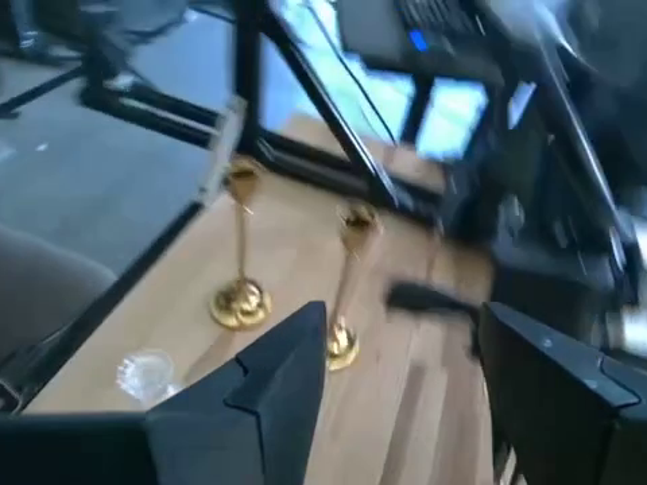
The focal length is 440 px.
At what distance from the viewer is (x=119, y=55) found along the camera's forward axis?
693 mm

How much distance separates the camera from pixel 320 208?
25.22 inches

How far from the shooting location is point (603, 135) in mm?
175

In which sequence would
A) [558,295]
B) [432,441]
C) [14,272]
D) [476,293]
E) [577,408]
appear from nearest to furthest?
[577,408] → [558,295] → [432,441] → [14,272] → [476,293]

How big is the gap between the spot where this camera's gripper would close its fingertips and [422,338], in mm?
421

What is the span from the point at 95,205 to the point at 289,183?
0.256 meters

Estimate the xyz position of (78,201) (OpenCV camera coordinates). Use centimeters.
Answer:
(-30.9, -5.2, 59.2)

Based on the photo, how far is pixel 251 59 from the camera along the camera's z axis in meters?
0.569

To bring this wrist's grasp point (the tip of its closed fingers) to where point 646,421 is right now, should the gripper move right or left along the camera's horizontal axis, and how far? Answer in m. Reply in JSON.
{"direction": "right", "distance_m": 0.017}

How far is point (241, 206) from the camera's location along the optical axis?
15.28 inches

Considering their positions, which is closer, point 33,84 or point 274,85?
point 274,85

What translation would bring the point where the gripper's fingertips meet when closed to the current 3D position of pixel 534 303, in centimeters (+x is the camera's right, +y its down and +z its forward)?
(6.7, 0.7, 6.9)

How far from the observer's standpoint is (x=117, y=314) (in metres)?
0.485

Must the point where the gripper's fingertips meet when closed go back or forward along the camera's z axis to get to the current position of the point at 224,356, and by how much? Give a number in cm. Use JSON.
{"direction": "forward", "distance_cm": 35.8}

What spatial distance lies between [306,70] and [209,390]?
53.7 cm

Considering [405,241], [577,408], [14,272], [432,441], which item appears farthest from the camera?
[405,241]

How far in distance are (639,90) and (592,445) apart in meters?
0.169

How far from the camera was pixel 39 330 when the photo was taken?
1.425 ft

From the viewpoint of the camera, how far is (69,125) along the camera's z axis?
27.25 inches

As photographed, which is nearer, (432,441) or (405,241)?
(432,441)

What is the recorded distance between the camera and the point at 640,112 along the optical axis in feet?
0.546

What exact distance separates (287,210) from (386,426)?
0.321m

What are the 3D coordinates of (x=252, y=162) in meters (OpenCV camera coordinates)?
(-0.105, -0.122, 0.682)

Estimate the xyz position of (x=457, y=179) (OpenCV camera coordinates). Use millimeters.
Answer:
(216, -101, 684)

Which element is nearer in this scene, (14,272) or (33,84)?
(14,272)

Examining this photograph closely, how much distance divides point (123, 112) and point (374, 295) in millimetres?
503
